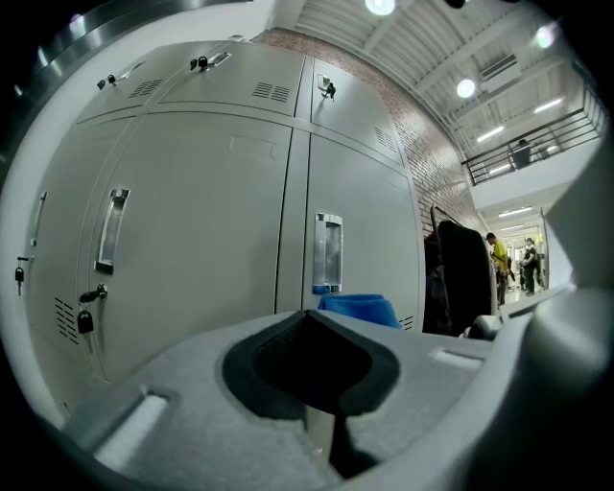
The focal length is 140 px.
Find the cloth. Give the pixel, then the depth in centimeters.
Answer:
[357,308], 11.9 centimeters

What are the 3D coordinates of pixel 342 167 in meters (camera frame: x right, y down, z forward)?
(0.059, -0.128, 0.224)

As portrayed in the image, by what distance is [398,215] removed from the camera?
10.26 inches

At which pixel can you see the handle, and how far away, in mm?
[327,251], 191 mm

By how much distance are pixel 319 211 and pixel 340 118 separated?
238 mm

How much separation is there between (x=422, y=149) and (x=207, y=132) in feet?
7.647

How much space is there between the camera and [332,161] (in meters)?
0.219

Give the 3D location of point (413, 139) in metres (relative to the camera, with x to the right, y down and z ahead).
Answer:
(1.347, -1.312, 1.343)

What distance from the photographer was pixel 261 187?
0.561 feet

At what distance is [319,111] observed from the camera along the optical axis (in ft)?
0.765

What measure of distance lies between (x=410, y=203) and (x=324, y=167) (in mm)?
223

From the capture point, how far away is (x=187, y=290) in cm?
12.5

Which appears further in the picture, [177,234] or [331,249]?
[331,249]

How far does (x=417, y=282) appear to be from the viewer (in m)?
0.258

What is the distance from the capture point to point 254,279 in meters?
0.154

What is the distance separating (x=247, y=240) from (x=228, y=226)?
2.6 cm

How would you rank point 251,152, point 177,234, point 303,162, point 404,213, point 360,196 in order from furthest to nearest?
point 404,213 → point 360,196 → point 303,162 → point 251,152 → point 177,234

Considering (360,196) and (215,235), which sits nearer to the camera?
(215,235)

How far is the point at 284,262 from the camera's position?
16.9 centimetres
